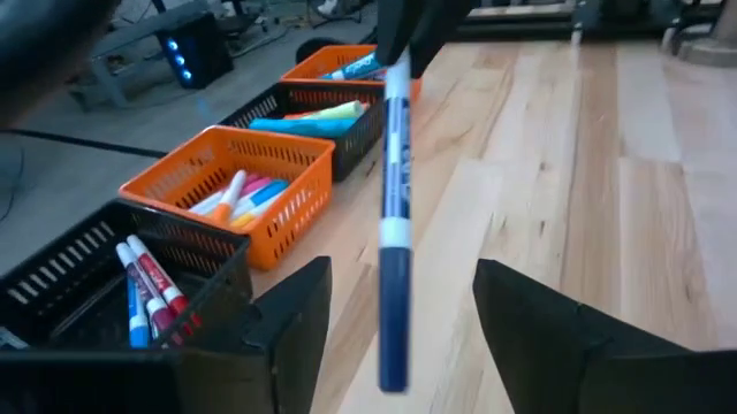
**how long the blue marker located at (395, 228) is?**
11.8 cm

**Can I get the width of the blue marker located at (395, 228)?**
1.0 cm

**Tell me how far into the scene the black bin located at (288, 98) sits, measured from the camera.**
44.3 cm

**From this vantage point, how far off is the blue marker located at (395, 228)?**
12.7 cm

